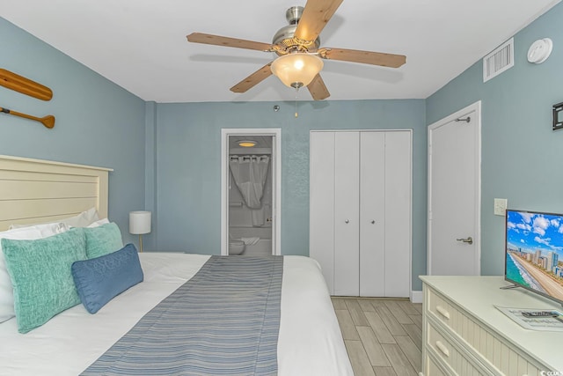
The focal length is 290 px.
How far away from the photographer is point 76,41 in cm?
219

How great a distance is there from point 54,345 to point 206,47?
6.90ft

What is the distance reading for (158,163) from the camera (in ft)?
12.3

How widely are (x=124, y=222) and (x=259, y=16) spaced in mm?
2567

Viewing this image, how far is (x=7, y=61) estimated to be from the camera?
6.26ft

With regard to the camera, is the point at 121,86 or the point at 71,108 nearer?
the point at 71,108

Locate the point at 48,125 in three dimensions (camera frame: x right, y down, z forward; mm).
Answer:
(-1763, -473, 2182)

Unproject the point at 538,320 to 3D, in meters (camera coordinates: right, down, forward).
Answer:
(1.20, 0.62, 1.34)

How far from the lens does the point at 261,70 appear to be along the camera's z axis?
184cm

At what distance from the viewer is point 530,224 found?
1638 millimetres

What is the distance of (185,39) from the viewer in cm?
217

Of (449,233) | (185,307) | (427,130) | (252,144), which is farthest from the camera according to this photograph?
(252,144)

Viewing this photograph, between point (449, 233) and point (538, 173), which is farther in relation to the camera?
point (449, 233)

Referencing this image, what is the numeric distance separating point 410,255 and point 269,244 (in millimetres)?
2655

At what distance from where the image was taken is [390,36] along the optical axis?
83.2 inches

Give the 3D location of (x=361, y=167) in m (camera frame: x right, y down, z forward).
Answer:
(1.01, -0.25, 3.62)

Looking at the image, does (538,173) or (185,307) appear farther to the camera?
(538,173)

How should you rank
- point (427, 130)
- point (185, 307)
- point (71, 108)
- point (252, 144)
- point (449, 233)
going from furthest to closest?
point (252, 144) > point (427, 130) > point (449, 233) > point (71, 108) > point (185, 307)

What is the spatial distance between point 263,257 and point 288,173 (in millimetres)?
1368

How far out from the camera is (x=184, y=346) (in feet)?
3.70

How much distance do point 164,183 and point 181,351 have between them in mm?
2959

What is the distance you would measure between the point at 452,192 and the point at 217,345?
108 inches

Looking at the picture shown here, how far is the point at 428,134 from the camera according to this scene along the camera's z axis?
3.47 m
